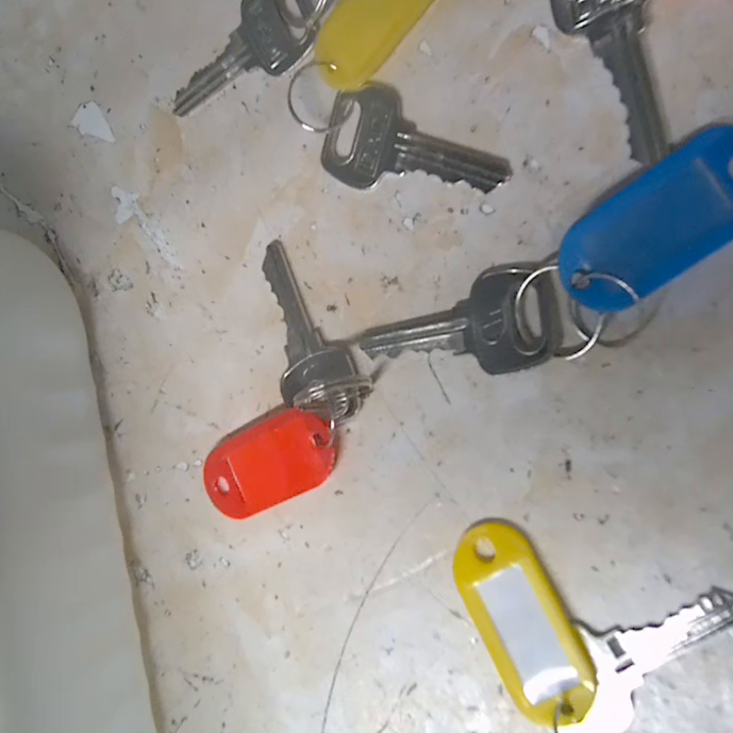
If the red-tagged key at (281, 453) stays put, which way does the plastic tag at (706, 192) go to reach it, right or left?
Left.
With the red-tagged key at (281, 453) as the reference, is the plastic tag at (706, 192) down or up on screen?
Up.
Can you confirm whether the red-tagged key at (281, 453) is narrower than 4.6 centimeters? Yes or no?
Yes.
